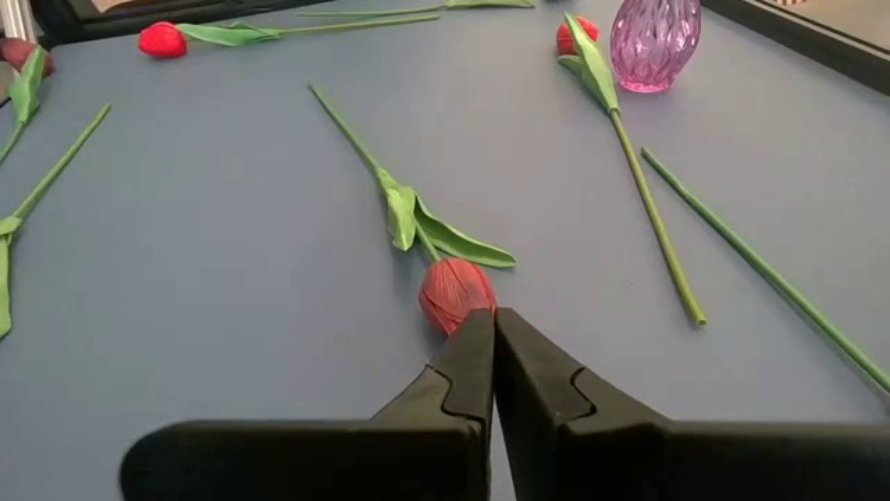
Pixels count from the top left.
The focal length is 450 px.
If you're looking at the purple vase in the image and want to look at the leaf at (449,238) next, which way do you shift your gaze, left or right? left
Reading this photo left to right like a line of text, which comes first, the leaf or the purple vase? the leaf
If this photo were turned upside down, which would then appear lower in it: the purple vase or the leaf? the purple vase
